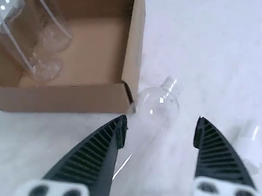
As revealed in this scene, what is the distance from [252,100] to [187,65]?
0.08 metres

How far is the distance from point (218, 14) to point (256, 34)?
0.06 m

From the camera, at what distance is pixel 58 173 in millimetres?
89

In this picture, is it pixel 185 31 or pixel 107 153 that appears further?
pixel 185 31

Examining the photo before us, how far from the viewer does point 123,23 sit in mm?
292

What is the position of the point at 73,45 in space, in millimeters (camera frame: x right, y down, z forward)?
(-79, -73, 289)

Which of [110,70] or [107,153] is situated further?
[110,70]

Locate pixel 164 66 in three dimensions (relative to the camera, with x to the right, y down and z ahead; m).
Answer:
(0.041, -0.039, 0.247)

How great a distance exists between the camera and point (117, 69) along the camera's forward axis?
0.824 feet

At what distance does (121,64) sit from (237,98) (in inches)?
5.40

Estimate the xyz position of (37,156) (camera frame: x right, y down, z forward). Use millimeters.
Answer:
(-94, 59, 212)

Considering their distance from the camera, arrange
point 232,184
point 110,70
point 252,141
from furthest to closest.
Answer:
point 110,70 → point 252,141 → point 232,184

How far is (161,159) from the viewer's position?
18.9 cm

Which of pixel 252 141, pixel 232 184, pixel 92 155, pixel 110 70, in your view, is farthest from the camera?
pixel 110 70

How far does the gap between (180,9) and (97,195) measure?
0.28 m

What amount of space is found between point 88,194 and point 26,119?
190 mm

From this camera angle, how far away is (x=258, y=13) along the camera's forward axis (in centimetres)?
26.3

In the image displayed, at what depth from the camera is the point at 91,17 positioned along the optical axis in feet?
0.98

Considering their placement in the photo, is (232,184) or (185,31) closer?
(232,184)

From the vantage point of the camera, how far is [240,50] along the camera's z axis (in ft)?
0.78

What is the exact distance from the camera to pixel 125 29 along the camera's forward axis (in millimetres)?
286

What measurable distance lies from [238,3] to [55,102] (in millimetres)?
273

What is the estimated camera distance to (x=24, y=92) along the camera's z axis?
19.9 cm
